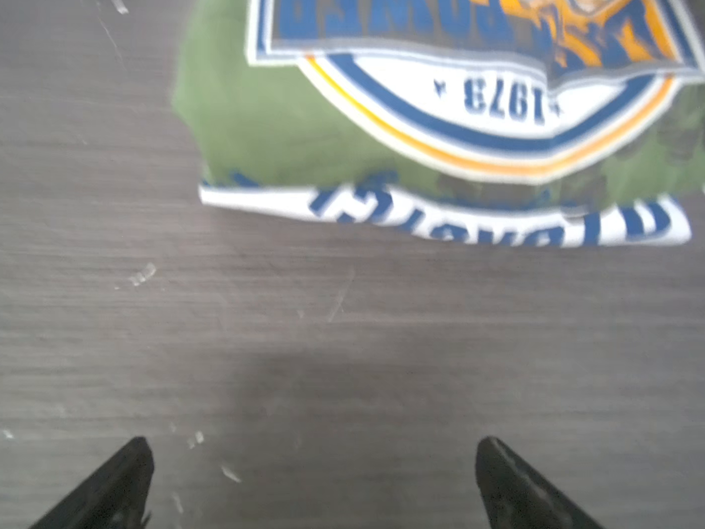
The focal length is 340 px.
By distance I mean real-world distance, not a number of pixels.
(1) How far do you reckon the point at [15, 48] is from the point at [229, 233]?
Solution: 20.3 cm or so.
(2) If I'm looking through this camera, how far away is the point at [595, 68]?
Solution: About 14.9 cm from the camera.
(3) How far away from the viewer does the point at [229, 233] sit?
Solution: It's 16.3 cm away.
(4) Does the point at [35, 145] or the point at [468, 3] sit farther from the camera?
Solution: The point at [35, 145] is the farther one.
